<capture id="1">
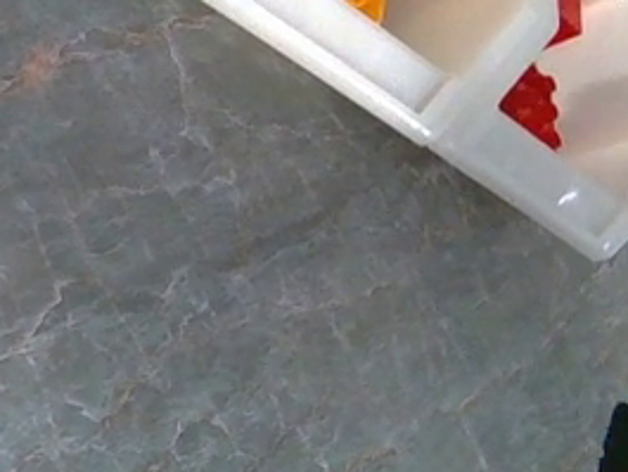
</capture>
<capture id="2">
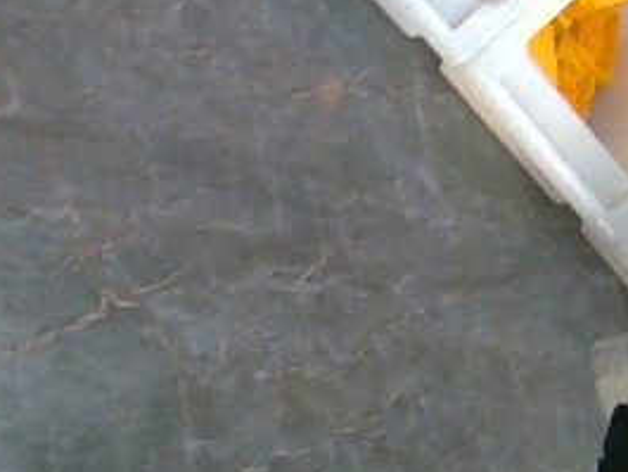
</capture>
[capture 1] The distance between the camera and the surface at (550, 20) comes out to 14.9 inches.
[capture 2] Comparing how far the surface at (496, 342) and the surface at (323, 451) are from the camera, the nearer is the surface at (323, 451).
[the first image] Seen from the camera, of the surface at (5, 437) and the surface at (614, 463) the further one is the surface at (5, 437).
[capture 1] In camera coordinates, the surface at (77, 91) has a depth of 12.0 inches.
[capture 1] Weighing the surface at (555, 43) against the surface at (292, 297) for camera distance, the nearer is the surface at (292, 297).
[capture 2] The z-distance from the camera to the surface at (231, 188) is 13.5 inches.
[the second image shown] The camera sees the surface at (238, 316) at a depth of 13.0 inches.
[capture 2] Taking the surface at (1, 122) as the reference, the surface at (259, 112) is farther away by 3.5 inches.
